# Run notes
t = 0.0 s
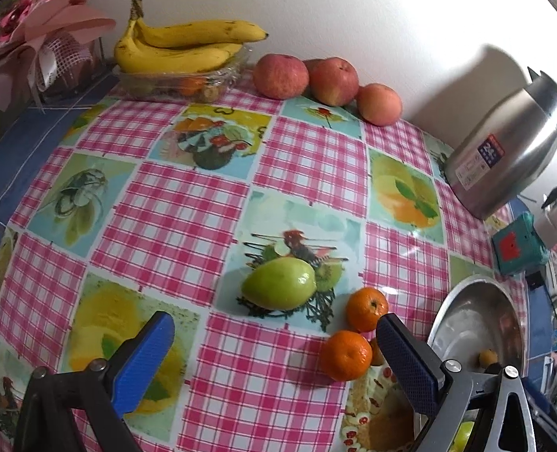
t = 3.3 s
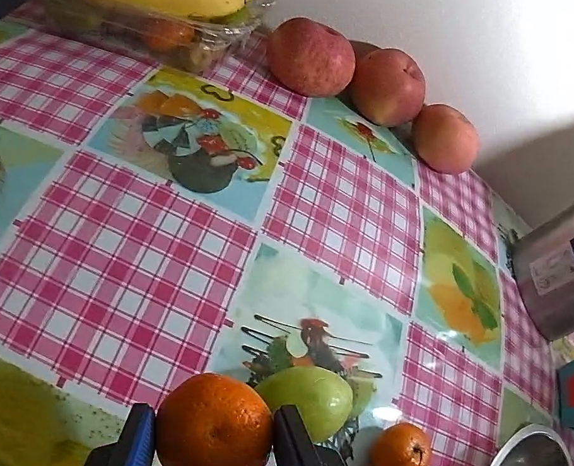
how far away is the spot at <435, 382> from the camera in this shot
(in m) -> The camera is 0.249 m from the spot at <435, 382>.
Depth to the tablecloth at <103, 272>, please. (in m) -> Close to 0.182 m.
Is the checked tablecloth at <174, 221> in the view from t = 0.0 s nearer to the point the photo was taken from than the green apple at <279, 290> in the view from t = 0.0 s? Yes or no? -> no
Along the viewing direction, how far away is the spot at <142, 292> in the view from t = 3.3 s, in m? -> That's 0.186 m.
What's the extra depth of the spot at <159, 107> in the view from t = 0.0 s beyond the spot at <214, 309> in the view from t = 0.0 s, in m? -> By about 0.098 m.
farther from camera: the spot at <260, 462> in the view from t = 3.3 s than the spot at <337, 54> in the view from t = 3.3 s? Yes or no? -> no
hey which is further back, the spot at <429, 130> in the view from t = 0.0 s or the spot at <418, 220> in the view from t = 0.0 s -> The farther one is the spot at <429, 130> in the view from t = 0.0 s.
